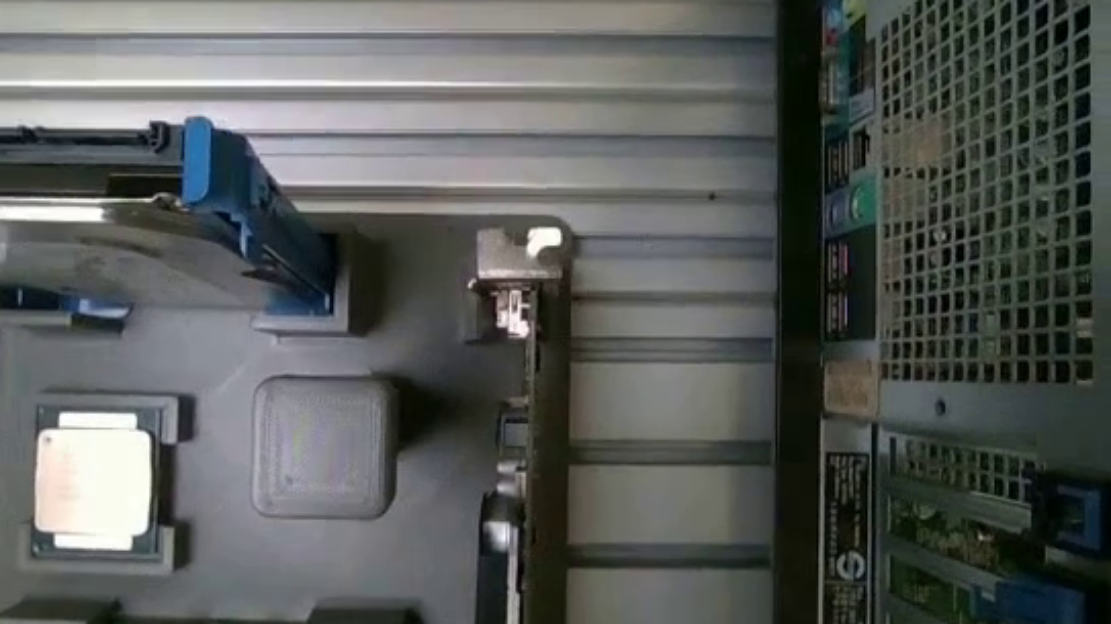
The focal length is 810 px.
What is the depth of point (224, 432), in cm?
30.5
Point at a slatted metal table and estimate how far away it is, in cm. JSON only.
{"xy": [352, 7], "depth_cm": 32.0}
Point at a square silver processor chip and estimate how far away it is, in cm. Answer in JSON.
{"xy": [91, 479], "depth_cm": 29.0}
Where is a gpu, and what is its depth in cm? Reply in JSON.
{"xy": [522, 516], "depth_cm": 22.9}
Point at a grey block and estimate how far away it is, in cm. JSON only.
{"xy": [324, 447], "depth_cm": 16.4}
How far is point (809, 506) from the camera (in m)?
0.291
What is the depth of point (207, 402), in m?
0.305
